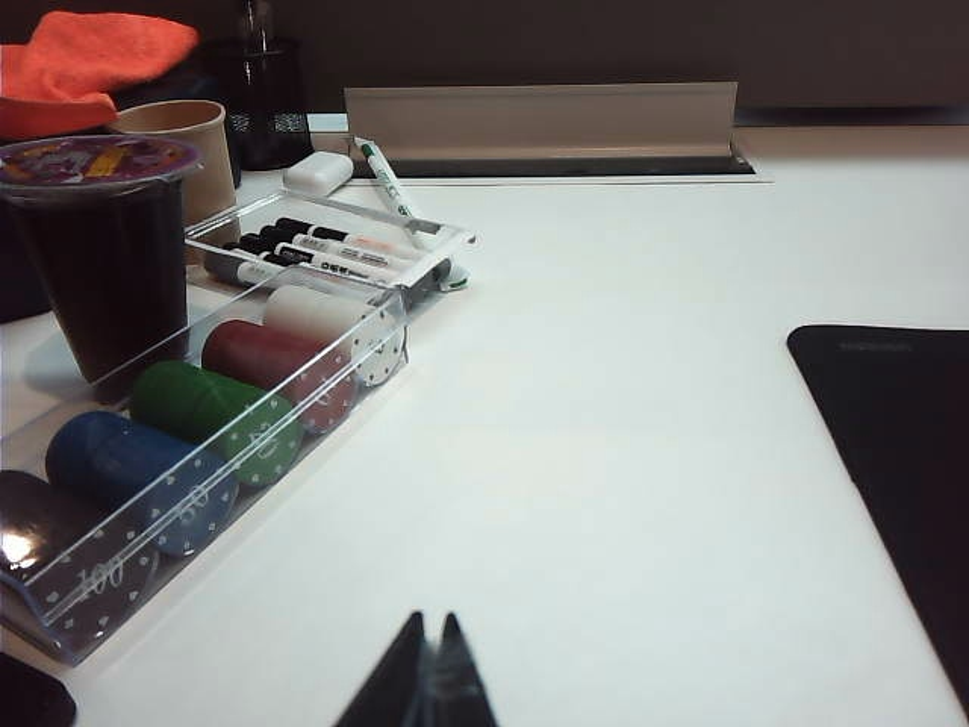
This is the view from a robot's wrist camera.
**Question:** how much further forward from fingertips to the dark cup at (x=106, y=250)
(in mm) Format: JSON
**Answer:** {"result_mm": 216}

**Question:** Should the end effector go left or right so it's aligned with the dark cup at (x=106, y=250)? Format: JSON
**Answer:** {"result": "left"}

